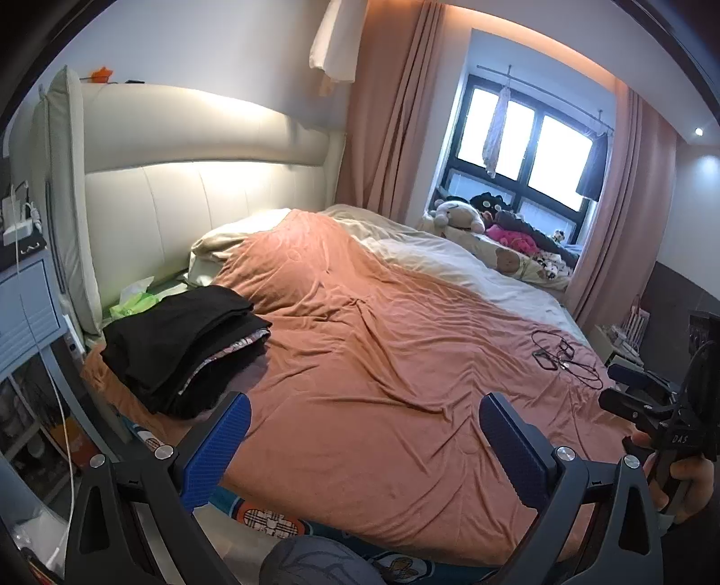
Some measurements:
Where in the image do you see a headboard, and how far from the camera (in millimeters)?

203,203, 762 millimeters

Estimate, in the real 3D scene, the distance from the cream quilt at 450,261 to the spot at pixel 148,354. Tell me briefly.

Around 1265 millimeters, point to point.

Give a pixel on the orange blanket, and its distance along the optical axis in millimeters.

405,338, 781 millimeters

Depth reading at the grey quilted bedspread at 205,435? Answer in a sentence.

I can't see the grey quilted bedspread here.

